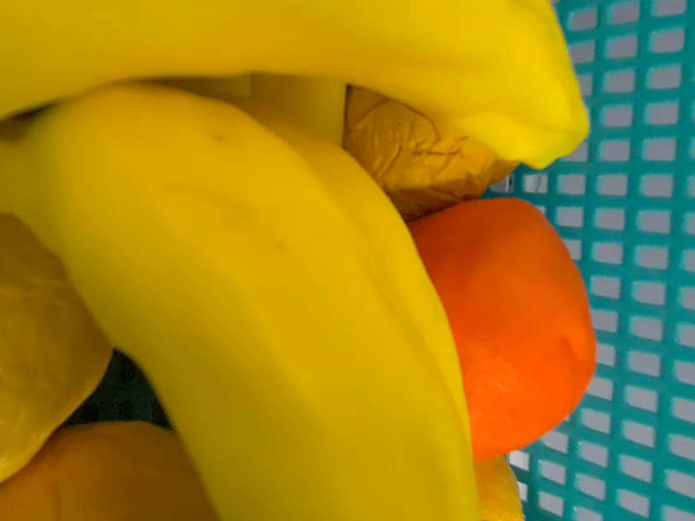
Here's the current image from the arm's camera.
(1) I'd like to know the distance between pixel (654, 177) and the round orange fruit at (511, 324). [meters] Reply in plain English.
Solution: Taking depth into account, pixel (654, 177) and the round orange fruit at (511, 324) are 0.070 metres apart.
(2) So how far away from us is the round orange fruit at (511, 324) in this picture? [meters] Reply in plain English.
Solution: Measured from the camera, the round orange fruit at (511, 324) is 0.150 metres away.
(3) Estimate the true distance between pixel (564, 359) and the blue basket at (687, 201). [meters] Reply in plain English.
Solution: The straight-line distance between pixel (564, 359) and the blue basket at (687, 201) is 0.059 metres.
